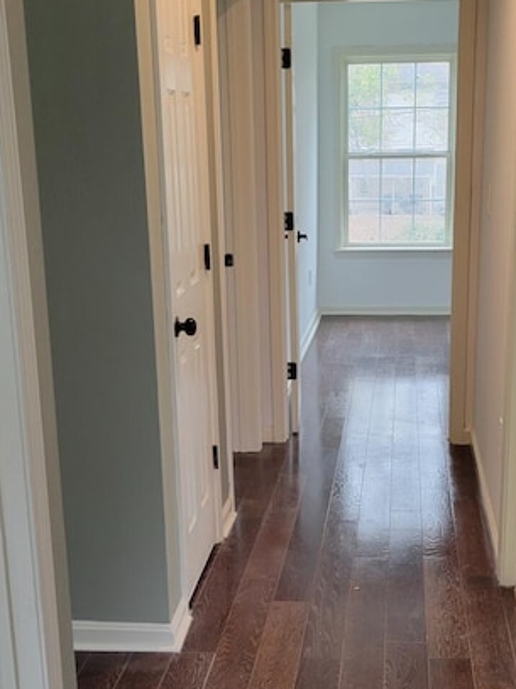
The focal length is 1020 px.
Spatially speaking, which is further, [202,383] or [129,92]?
[202,383]

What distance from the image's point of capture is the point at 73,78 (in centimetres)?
290

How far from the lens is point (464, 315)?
502 cm

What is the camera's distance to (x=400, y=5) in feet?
27.4

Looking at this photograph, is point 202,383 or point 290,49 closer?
point 202,383

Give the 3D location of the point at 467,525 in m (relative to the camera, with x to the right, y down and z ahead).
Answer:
(0.85, 0.73, 4.04)

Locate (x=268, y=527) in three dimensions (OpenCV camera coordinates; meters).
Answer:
(0.04, 0.75, 4.12)

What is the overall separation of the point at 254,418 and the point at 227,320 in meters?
0.80

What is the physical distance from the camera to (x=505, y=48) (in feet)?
12.7

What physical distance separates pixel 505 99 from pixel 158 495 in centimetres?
200

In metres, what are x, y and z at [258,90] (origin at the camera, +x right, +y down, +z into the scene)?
(0.01, -1.16, 4.89)

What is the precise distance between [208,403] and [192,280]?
0.51 m

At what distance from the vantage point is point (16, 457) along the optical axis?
1938mm

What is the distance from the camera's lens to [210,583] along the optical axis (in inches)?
142

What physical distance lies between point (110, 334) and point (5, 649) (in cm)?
117

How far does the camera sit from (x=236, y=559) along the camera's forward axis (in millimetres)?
3816

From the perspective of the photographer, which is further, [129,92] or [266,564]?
[266,564]

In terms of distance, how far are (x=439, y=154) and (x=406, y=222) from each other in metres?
0.60

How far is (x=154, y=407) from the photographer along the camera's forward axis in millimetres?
3007

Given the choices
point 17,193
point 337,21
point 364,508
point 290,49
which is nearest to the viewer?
point 17,193

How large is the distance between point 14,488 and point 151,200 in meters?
1.22

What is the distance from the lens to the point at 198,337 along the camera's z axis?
366cm

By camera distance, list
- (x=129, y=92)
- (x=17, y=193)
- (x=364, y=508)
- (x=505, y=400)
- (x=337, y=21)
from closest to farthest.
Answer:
(x=17, y=193) < (x=129, y=92) < (x=505, y=400) < (x=364, y=508) < (x=337, y=21)
